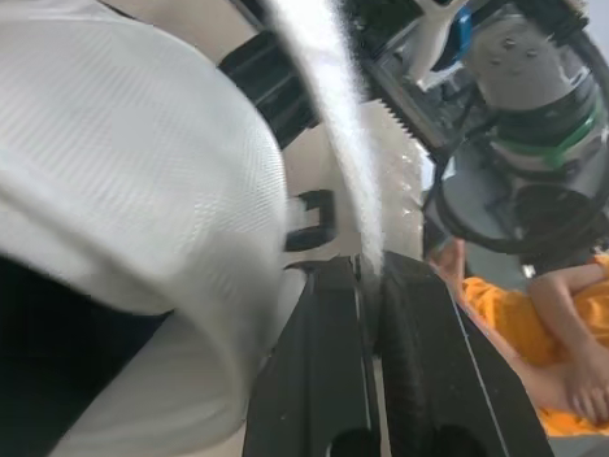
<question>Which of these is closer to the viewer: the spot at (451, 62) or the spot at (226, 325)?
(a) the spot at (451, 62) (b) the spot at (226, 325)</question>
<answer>b</answer>
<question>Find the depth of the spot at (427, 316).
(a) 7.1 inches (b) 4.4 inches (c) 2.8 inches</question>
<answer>c</answer>
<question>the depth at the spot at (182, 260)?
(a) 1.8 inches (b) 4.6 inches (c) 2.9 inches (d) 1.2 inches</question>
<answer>c</answer>
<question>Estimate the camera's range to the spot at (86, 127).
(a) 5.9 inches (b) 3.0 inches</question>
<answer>b</answer>
